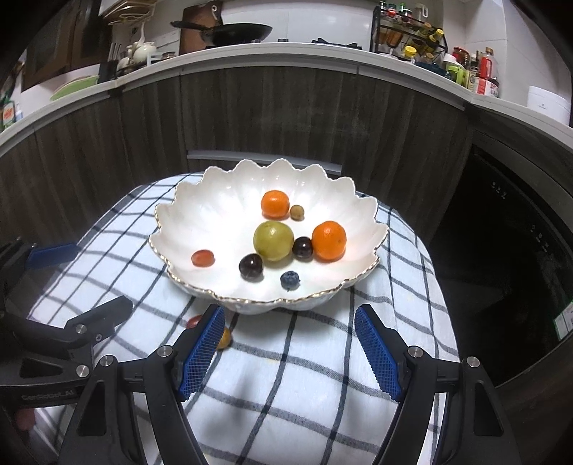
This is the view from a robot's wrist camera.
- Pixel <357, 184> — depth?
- Its depth is about 0.697 m.
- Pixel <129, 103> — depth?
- Its depth is about 0.600 m.
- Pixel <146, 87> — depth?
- Its depth is about 0.552 m.
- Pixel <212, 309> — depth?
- Its depth is about 0.109 m.
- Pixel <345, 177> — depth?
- Its depth is about 0.323 m.
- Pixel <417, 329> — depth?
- Its depth is about 0.202 m.
